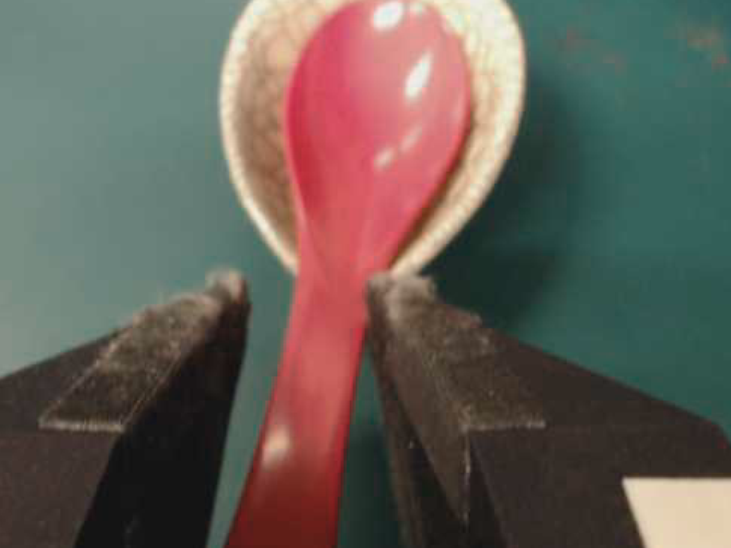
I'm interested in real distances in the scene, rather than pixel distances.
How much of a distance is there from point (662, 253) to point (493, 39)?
0.195 feet

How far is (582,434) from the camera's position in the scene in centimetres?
9.9

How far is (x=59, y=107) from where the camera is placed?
9.41 inches

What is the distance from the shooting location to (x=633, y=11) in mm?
252

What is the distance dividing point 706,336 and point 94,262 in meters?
0.133

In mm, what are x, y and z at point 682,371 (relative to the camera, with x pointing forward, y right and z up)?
(203, 64, -20)

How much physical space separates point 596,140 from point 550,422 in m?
0.143

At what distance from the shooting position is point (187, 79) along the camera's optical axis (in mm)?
243

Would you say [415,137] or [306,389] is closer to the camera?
[306,389]

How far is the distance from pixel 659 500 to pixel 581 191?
143 millimetres

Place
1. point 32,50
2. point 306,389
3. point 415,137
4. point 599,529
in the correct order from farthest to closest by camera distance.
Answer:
1. point 32,50
2. point 415,137
3. point 306,389
4. point 599,529

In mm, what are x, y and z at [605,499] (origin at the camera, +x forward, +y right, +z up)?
(90, 22, -20)

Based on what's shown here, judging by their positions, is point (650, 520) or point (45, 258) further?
point (45, 258)

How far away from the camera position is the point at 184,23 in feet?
0.828

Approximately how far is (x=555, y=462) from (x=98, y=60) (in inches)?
7.44

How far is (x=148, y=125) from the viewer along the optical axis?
0.773ft

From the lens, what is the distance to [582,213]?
0.222m

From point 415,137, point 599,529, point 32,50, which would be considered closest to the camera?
point 599,529

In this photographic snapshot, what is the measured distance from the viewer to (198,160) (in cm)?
23.1

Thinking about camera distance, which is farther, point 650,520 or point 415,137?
point 415,137

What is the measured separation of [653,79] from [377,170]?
0.268ft

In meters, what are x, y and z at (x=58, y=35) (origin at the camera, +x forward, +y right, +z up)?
(0.251, -0.080, 0.062)

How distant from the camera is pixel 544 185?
0.226 metres
